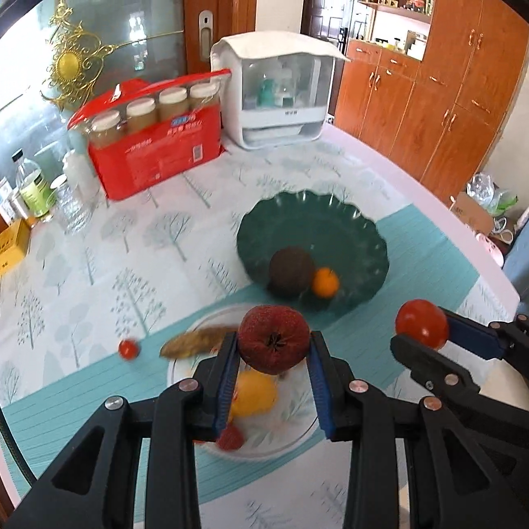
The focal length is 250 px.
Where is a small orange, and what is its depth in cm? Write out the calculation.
Position in the image: (326, 282)
Endpoints: (322, 299), (330, 269)
Size in the image = √((330 - 322)² + (299 - 269)²) = 31 px
Physical size ≈ 4.2 cm
Distance = focal length × physical size / size in the image = 250 × 4.2 / 31 = 33.9 cm
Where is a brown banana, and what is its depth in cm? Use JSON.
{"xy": [197, 346], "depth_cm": 27.8}
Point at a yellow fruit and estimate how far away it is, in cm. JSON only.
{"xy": [254, 393], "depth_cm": 23.7}
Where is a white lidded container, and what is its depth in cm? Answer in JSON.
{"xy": [283, 106], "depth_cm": 48.4}
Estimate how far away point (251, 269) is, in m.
0.347
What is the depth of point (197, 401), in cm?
7.4
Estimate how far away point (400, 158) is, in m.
1.679
